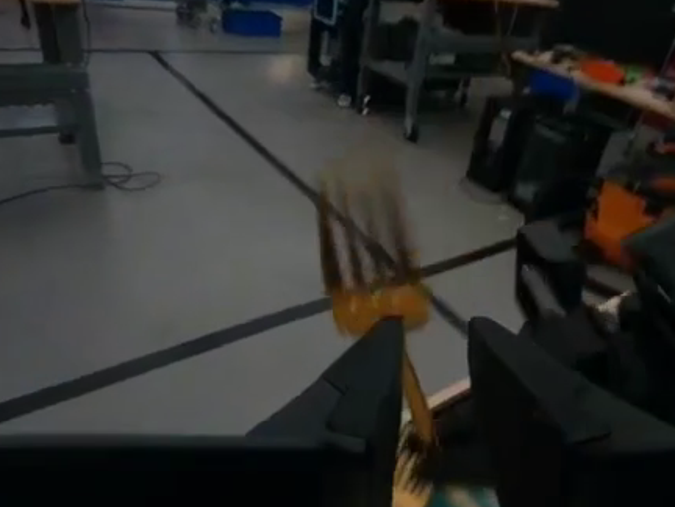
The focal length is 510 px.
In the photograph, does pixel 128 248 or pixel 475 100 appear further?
pixel 475 100

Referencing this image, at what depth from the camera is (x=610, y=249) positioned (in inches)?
91.06

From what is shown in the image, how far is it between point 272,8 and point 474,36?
2866 mm

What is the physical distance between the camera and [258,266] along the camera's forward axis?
211.4 centimetres

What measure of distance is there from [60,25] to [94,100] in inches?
52.33

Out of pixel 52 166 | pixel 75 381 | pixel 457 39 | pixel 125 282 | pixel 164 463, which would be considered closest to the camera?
pixel 164 463

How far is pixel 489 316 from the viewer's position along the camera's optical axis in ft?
6.551

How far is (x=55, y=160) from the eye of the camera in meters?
2.657

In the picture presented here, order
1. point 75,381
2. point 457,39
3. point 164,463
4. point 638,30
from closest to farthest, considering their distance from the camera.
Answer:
point 164,463 < point 75,381 < point 457,39 < point 638,30

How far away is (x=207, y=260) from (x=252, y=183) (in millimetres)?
736

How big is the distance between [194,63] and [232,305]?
3135 mm

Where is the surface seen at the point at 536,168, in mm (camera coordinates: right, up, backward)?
(1110, 475, -2709)

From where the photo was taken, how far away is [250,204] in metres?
2.531

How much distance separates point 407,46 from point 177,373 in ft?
9.490

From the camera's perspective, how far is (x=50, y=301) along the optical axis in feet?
5.968

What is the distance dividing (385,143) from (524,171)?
3.349ft

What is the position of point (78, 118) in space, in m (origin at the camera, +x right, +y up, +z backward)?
(-1.112, 0.587, -2.336)

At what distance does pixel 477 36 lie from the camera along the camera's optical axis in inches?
135.55

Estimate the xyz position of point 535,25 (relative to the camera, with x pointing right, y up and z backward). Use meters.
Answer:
(1.564, 1.803, -3.841)

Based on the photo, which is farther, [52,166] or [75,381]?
[52,166]

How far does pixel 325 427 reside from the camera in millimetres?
61

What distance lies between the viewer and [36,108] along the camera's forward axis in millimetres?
2453
